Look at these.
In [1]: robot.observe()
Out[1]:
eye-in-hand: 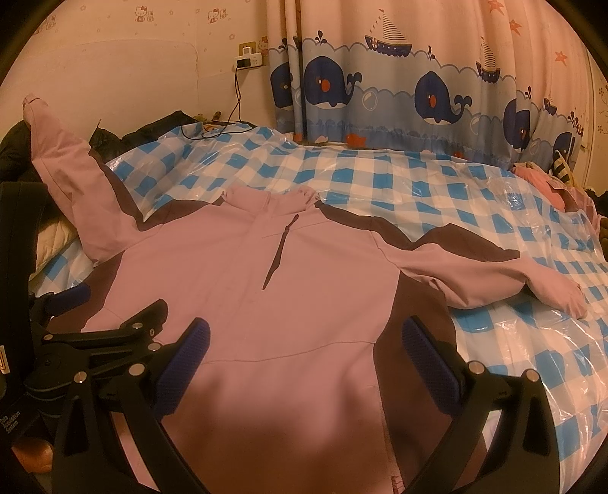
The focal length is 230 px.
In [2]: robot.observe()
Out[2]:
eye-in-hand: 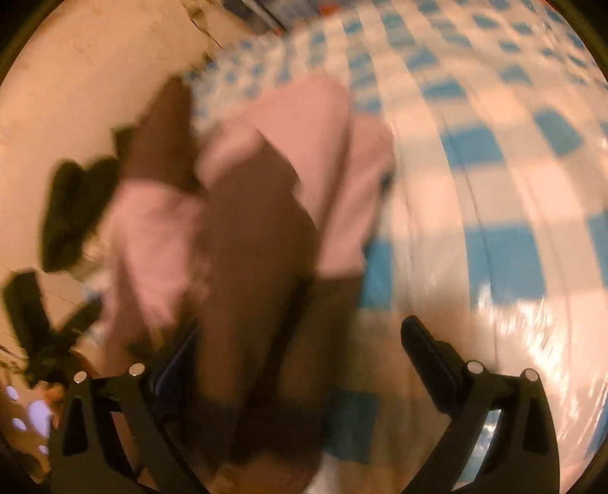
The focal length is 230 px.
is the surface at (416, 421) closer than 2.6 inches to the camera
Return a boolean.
False
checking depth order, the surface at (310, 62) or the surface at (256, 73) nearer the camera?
The surface at (310, 62)
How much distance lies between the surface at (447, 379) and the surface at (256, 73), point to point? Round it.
31 inches
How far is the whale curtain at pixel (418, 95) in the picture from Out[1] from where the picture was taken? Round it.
26 inches
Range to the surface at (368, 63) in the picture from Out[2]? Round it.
12 inches
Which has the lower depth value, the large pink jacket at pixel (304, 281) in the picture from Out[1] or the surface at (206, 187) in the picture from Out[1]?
The large pink jacket at pixel (304, 281) in the picture from Out[1]
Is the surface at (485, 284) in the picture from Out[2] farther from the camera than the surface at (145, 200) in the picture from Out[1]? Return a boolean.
False
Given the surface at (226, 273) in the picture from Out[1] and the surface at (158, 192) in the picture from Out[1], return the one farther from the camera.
The surface at (158, 192) in the picture from Out[1]
